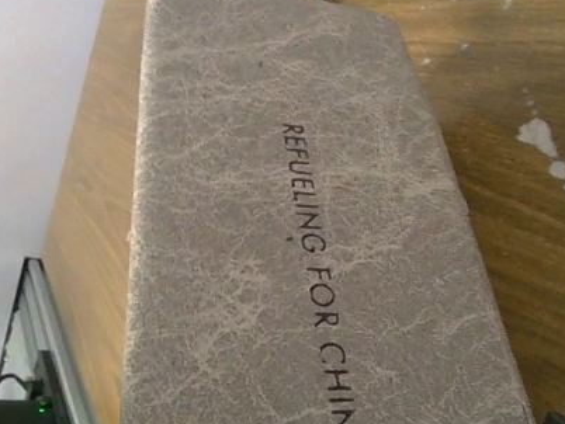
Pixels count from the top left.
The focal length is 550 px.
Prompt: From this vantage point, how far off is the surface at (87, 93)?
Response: Estimated at 0.604 m.

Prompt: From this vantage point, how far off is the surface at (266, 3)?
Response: Estimated at 0.139 m.

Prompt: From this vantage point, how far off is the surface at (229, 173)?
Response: Estimated at 0.107 m.

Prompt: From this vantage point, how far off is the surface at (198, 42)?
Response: Estimated at 0.126 m.

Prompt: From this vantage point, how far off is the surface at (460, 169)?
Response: Estimated at 0.167 m.

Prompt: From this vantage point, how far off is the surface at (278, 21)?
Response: Estimated at 0.136 m.

